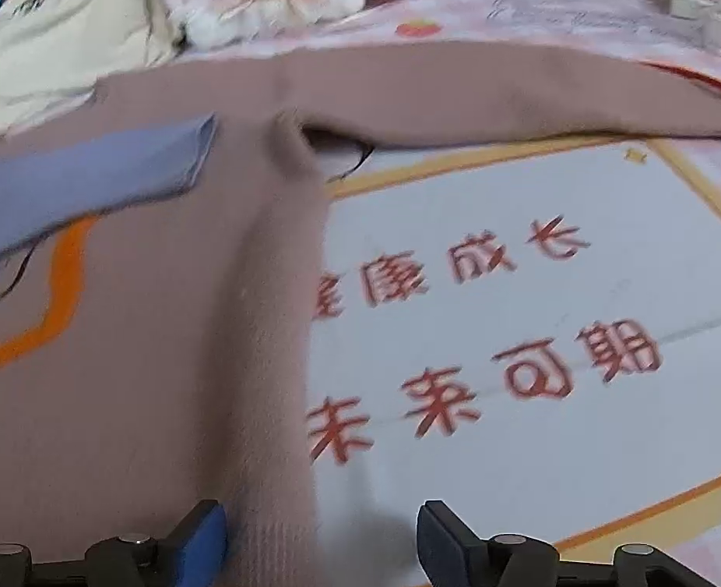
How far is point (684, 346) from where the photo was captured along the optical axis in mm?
197

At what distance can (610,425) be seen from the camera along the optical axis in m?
0.179

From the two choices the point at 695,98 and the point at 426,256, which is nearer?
the point at 426,256

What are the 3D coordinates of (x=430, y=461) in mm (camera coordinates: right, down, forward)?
(23, 53, 179)

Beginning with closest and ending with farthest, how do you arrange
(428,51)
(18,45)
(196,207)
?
1. (196,207)
2. (428,51)
3. (18,45)

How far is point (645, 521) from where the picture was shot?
15.4 cm

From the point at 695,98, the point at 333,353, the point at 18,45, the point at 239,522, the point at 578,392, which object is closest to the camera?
the point at 239,522

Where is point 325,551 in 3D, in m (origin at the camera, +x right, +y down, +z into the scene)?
(-0.010, 0.077, 0.162)

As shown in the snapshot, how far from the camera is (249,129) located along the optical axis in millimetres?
321

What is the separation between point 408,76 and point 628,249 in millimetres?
190

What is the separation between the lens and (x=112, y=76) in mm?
420

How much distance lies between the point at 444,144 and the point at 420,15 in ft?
0.761

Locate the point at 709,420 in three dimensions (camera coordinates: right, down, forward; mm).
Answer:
(123, 40, 174)

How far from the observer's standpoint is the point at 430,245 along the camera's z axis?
25.1 cm

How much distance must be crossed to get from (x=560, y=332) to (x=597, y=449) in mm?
50

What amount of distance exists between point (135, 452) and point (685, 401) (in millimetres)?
196

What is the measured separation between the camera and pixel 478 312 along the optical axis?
0.725ft

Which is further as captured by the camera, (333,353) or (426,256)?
(426,256)

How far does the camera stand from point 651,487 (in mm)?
161

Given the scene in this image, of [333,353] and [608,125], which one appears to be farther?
[608,125]

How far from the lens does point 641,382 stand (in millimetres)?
189

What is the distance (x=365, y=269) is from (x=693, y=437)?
14.6 cm

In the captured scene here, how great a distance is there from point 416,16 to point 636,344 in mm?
371
